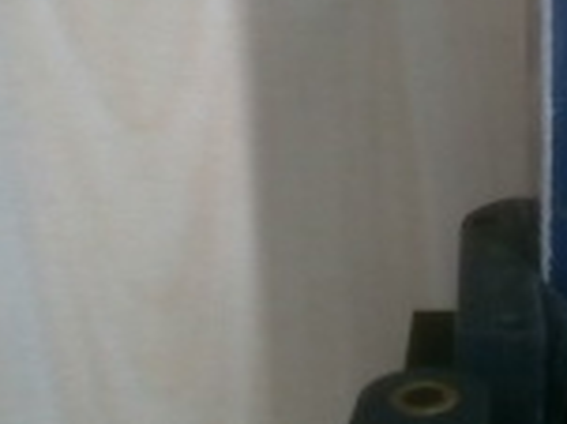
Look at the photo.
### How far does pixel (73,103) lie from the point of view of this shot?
Measured from the camera, pixel (73,103) is 0.151m away.

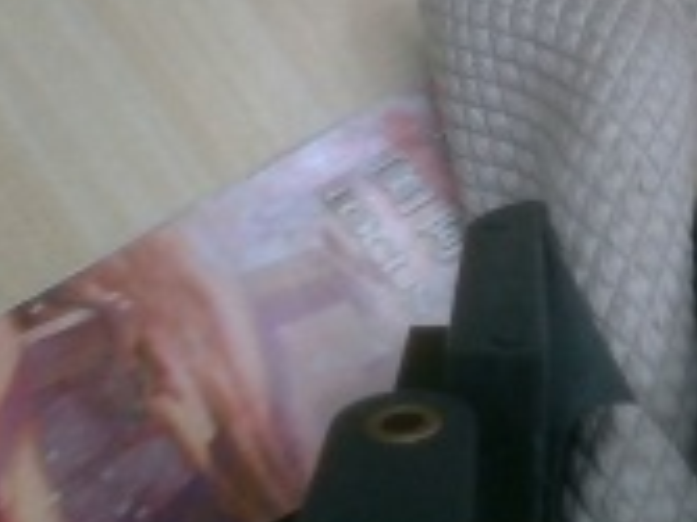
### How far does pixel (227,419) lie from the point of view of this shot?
Measured from the camera, pixel (227,419) is 0.111m away.

